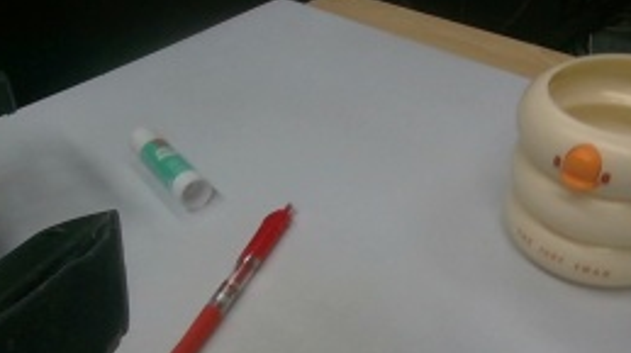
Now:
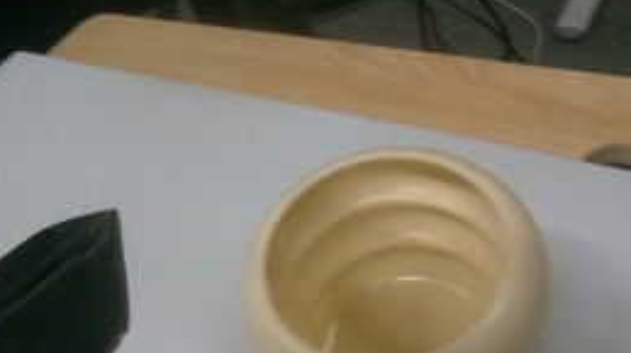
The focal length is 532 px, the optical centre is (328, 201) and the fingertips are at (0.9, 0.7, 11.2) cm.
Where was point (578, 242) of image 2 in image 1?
out of view
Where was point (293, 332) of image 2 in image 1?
[566, 117]
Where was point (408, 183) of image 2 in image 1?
[630, 92]
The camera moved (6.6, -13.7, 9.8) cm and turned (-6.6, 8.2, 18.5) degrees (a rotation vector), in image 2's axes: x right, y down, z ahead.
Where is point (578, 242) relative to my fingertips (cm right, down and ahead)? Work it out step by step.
In image 1: out of view, so can't triangulate
Depth ≈ 26.2 cm
Right of the camera = (x - centre x) × depth / focal length = (578 - 328) × 26.2 / 532 = 12.3 cm
Down from the camera = (y - centre y) × depth / focal length = (242 - 201) × 26.2 / 532 = 2.0 cm
Offset = (right, down, depth) - fingertips = (12.3, 2.0, 26.2) - (0.9, 0.7, 11.2) = (11.4, 1.3, 15.0) cm
If I closed now, would that point be between the fingertips? no
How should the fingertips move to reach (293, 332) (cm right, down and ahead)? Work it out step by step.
In image 1: (566, 117)
Lens distortion: small
Corrected for the turn = (566, 117) rotated by (6.6, -8.2, -18.5) degrees = (440, 0)
Disparity in y = 0 - 332 = -332 px
Pixels from centre = 0 - 201 = -201 px
Depth = (focal length × move down - pixels from centre × move ahead) / disparity = (532 × (-13.7) - (-201) × 9.8) / (-332) = (-7288.4 - (-1969.8)) / (-332) = -5318.6 / (-332) = 16.0 cm
Right of the camera = (x - centre x) × depth / focal length = (293 - 328) × 16.0 / 532 = -1.1 cm
Down from the camera = (y - centre y) × depth / focal length = (332 - 201) × 16.0 / 532 = 3.9 cm
Offset = (right, down, depth) - fingertips = (-1.1, 3.9, 16.0) - (0.9, 0.7, 11.2) = (-2.0, 3.2, 4.8) cm
If I closed now, would that point be between the fingertips? no
